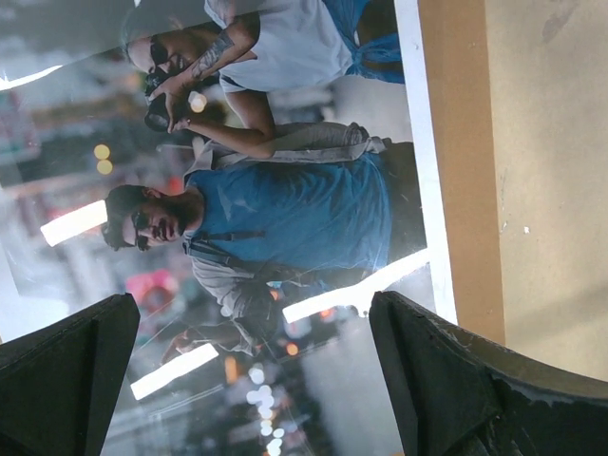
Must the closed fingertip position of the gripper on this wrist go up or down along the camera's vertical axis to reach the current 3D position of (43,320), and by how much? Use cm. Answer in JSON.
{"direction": "down", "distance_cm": 2.9}

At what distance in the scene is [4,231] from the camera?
22.1cm

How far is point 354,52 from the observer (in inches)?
10.52

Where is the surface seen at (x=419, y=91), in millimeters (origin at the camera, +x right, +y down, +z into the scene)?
(78, -93, 285)

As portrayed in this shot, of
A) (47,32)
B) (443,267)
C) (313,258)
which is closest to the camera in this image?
(47,32)

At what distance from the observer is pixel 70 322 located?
10.3cm

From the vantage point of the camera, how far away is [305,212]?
27.3cm

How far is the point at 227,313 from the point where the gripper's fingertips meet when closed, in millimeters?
128

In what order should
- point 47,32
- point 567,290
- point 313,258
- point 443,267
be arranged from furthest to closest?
point 567,290, point 443,267, point 313,258, point 47,32

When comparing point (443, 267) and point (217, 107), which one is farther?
point (443, 267)

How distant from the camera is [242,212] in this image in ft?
0.854

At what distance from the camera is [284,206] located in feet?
0.880

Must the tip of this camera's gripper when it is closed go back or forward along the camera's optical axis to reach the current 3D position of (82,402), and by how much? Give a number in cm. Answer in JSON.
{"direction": "back", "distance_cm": 4.6}

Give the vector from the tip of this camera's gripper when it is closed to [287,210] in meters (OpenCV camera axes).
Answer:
(0.006, -0.038, 0.122)

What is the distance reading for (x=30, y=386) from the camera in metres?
0.080

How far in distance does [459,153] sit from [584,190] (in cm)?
12.5

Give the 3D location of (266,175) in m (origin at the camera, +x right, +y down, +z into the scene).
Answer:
(-0.025, -0.034, 0.262)

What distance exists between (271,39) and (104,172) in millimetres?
129

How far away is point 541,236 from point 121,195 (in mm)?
316

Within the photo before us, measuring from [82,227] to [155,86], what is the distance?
0.307 ft

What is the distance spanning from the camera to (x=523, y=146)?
319 millimetres

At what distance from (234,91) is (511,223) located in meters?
0.232

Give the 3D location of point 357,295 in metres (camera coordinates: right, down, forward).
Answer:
(0.038, 0.048, 0.293)

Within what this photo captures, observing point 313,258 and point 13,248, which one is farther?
point 313,258

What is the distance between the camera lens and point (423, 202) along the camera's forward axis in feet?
0.977

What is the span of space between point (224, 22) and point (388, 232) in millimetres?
173
